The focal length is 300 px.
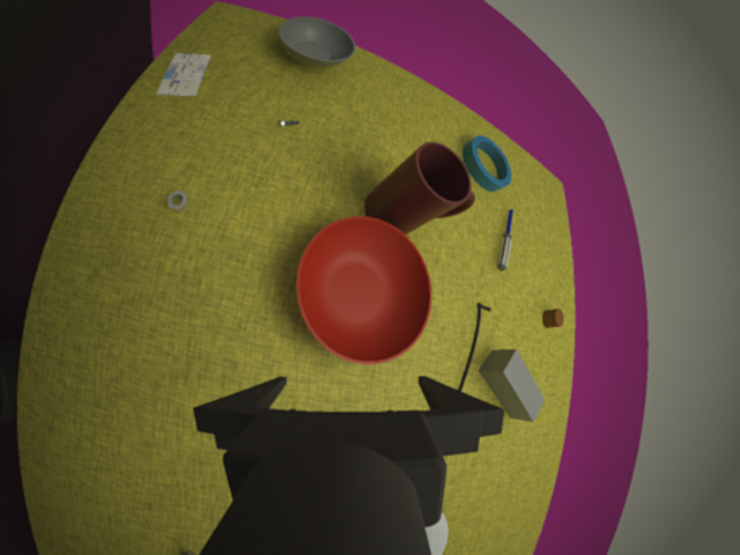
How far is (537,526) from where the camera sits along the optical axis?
1.310ft

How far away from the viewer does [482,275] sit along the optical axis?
0.42 metres

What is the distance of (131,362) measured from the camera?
0.679ft

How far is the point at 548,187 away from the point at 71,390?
87.8cm

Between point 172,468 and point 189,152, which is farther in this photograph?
point 189,152

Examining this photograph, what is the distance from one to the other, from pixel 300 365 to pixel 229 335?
0.247 feet

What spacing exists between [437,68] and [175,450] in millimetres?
2050

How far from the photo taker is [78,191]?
199mm

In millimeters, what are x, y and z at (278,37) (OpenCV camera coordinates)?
(-142, -372, 343)

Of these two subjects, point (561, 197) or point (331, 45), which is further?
point (561, 197)

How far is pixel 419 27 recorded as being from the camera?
1.58 m

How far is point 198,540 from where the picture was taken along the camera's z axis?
0.19 metres

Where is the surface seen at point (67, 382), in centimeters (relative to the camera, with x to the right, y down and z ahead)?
(-29.0, 10.0, 16.8)

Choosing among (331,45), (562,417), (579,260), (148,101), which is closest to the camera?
(148,101)

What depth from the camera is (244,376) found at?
0.838 ft

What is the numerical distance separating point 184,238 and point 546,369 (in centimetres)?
58.1

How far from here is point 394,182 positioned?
0.943 ft
